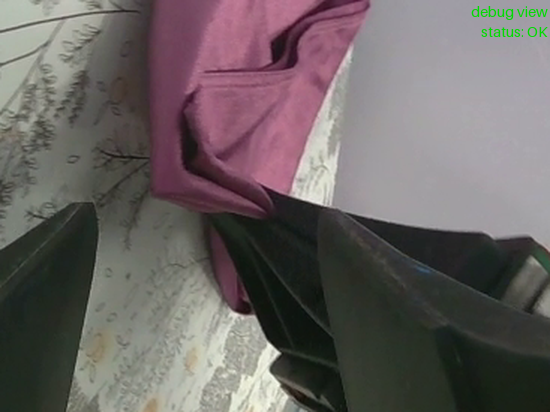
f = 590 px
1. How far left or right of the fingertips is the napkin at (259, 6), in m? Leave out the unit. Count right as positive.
0.024
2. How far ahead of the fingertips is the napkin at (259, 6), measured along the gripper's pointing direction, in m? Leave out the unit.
0.144
